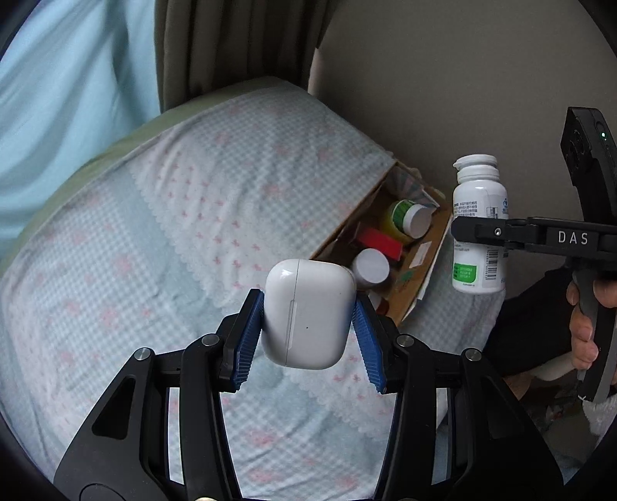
**Question:** The white earbud case vs the bedspread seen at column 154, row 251, which is nearer the lens?
**Answer:** The white earbud case.

**Question:** Would a 2 cm slot accommodate the white earbud case widthwise? (yes/no)
**Answer:** No.

**Question:** What's the range from the camera to the box?
**Answer:** 39.6 cm.

